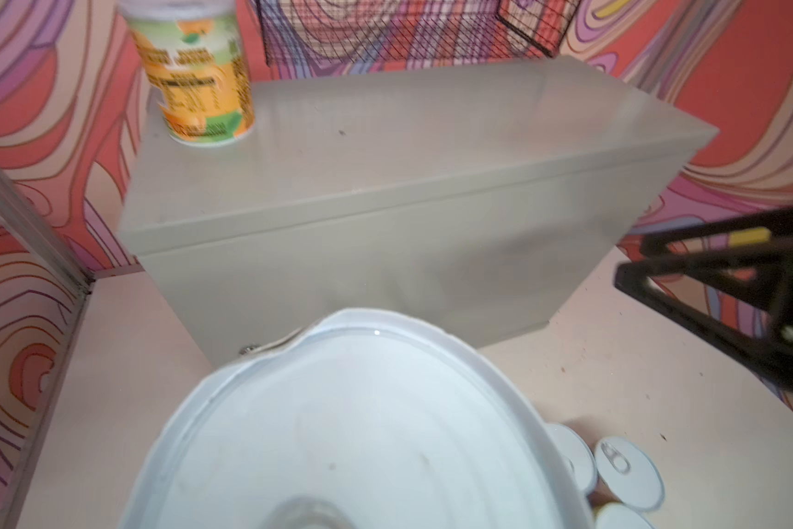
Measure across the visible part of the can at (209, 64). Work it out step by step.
Actual size ~ 7.0 cm
Edges: (148, 77), (244, 57)
Apparent size = sqrt((244 - 148)**2 + (77 - 57)**2) = 98 px
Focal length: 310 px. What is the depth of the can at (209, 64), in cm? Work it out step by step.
Depth = focal length * actual size / apparent size = 310 * 7.0 / 98 = 22.1 cm
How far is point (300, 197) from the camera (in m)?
0.219
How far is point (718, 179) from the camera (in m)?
0.572
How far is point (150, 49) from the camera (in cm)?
20.6
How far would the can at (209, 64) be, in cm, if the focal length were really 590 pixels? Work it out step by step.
Depth = focal length * actual size / apparent size = 590 * 7.0 / 98 = 42.1 cm
